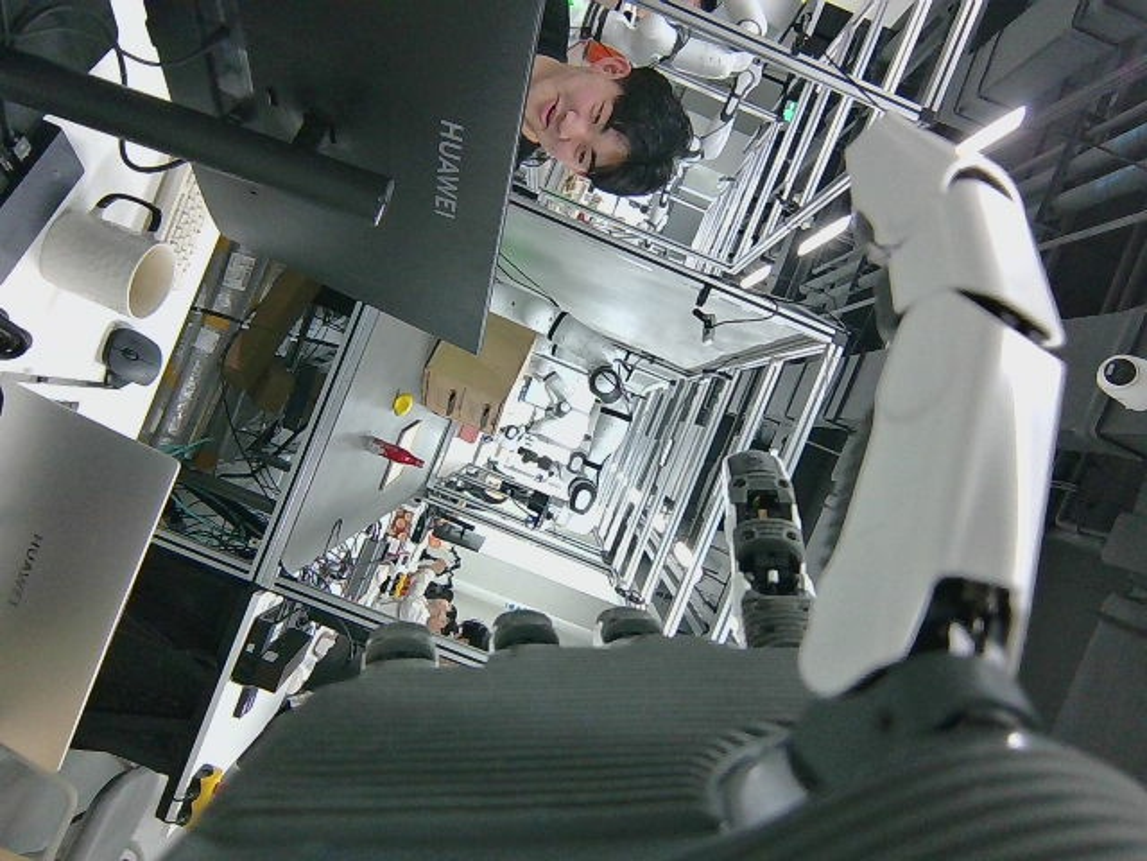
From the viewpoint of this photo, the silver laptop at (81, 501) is 0.784 metres away.
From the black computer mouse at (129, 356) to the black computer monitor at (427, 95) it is 0.590 metres.
